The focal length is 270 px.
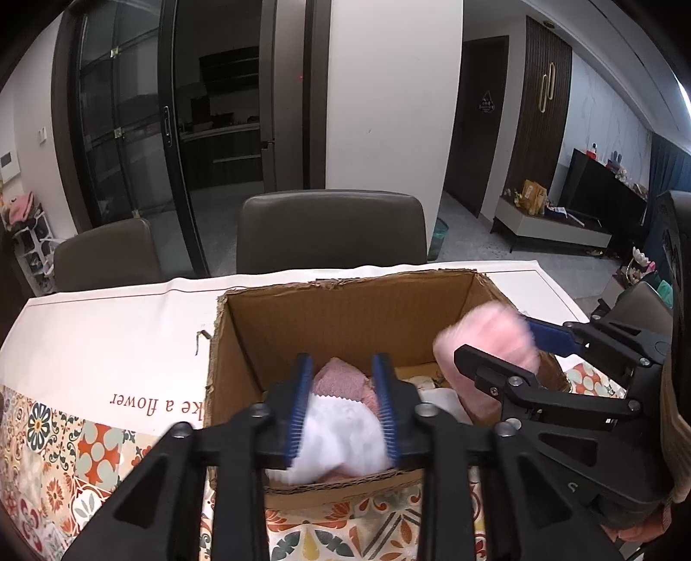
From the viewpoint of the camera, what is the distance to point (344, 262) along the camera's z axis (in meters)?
0.516

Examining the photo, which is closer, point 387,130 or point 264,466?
point 264,466

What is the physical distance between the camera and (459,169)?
274.9 cm

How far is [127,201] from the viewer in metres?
1.083

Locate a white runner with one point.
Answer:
[108,337]

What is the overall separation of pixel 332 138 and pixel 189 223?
2.891ft

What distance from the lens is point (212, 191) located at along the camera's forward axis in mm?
2811

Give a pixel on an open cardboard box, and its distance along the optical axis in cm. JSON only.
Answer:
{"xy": [346, 311], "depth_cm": 22.8}

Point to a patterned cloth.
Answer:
[56, 453]

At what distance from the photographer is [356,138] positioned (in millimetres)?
1020

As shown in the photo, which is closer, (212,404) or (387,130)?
(212,404)

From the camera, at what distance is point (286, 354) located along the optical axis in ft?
0.817

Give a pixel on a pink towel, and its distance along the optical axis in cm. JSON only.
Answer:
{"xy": [341, 382], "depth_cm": 23.9}

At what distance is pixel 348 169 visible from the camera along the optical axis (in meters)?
1.119

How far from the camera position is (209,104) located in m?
2.379

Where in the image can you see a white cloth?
(341, 436)

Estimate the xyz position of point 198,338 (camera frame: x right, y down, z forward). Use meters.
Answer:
(-0.209, 0.065, 0.344)

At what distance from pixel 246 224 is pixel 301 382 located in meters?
0.434

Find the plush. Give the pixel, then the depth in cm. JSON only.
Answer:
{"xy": [488, 341], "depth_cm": 14.7}

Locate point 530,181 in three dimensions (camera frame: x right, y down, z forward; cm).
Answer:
(168.1, -100.6, 178.8)

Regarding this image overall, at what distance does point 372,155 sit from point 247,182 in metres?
2.327

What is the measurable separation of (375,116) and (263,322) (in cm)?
110.2

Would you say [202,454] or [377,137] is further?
[377,137]
